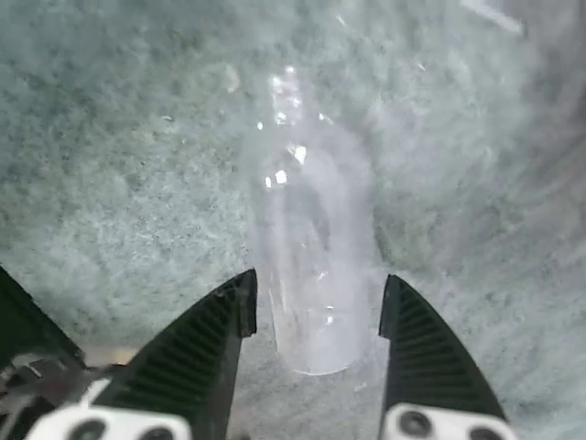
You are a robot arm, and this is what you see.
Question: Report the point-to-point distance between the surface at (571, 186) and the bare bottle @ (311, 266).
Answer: approximately 115 millimeters

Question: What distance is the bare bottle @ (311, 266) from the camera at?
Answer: approximately 193 millimeters

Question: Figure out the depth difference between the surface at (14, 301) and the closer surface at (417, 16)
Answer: approximately 61 millimeters

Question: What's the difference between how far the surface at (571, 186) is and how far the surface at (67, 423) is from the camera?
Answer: approximately 100 millimeters

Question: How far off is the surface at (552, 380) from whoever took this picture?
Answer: approximately 225 millimeters

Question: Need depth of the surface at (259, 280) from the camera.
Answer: approximately 198 millimeters

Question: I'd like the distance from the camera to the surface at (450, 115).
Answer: approximately 160 millimeters

